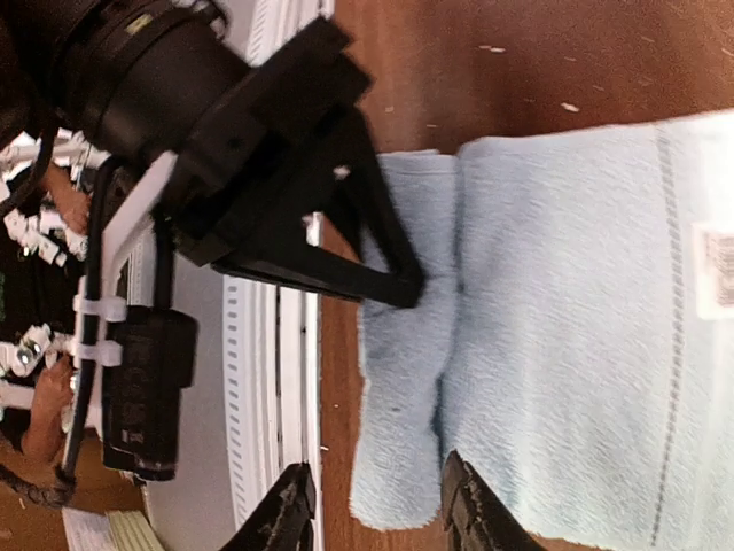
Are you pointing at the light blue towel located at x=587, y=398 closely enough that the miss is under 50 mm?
No

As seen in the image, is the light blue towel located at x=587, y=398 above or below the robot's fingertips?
Above

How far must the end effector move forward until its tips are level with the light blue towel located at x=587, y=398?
About 1.1 in

